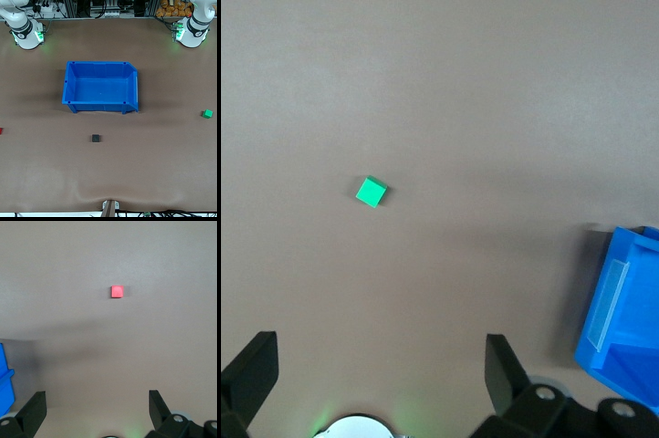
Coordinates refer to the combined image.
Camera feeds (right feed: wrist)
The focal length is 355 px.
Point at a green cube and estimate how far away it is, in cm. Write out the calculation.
Position in the image: (370, 192)
Endpoints: (364, 203), (378, 181)
Size in pixels = sqrt((378 - 364)^2 + (203 - 181)^2) = 26 px
True size ≈ 4.1 cm
Distance = focal length * true size / size in pixels = 355 * 4.1 / 26 = 56.0 cm
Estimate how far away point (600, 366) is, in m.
0.57
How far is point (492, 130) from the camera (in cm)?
54.4
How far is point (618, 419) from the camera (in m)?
0.09
